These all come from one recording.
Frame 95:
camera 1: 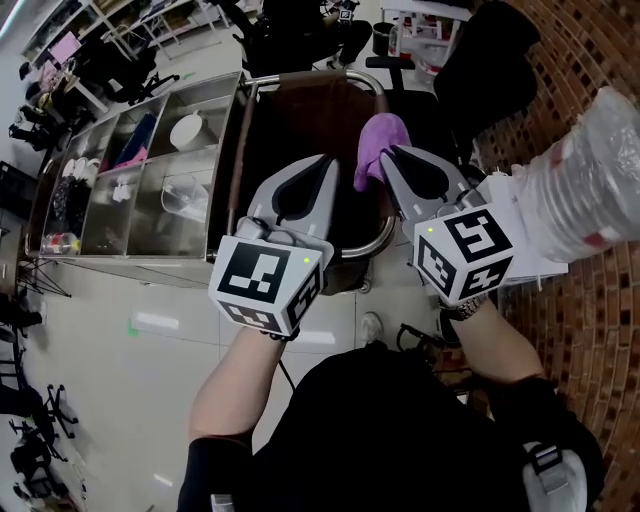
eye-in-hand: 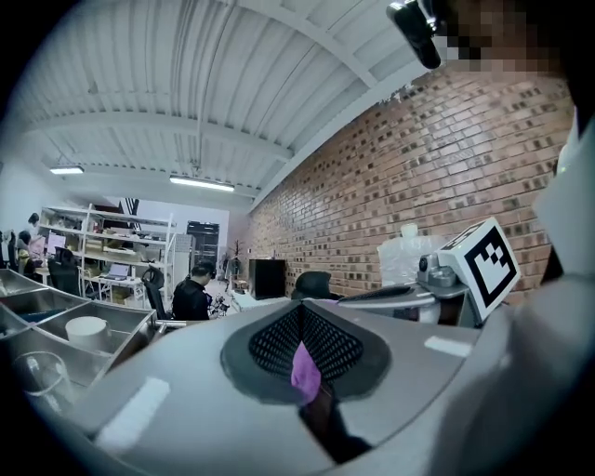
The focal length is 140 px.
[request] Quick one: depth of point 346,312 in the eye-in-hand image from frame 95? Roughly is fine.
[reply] 7 centimetres
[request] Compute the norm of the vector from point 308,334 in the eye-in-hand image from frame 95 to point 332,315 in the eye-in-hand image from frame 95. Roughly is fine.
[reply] 3 centimetres
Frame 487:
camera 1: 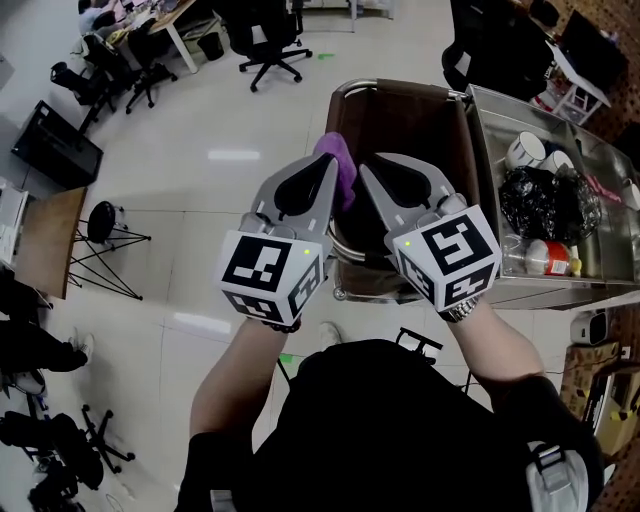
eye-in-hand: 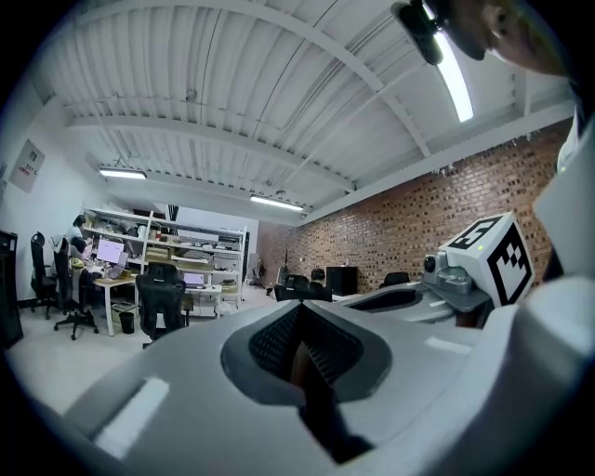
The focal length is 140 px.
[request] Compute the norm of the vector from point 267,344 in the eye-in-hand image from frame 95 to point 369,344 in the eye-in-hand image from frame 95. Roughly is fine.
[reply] 5 centimetres
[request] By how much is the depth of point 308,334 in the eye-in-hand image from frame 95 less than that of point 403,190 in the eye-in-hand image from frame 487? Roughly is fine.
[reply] 212 centimetres
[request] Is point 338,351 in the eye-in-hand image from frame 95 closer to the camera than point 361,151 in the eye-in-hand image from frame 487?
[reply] Yes
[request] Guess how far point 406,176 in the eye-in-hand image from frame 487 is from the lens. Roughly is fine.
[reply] 212 centimetres
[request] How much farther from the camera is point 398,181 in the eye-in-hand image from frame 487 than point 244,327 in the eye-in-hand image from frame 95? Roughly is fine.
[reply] 218 centimetres
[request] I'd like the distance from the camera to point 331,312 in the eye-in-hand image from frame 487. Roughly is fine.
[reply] 8 centimetres
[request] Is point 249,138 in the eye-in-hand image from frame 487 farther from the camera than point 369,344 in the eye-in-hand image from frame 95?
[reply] Yes
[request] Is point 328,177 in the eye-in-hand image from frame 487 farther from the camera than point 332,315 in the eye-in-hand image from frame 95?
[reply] Yes
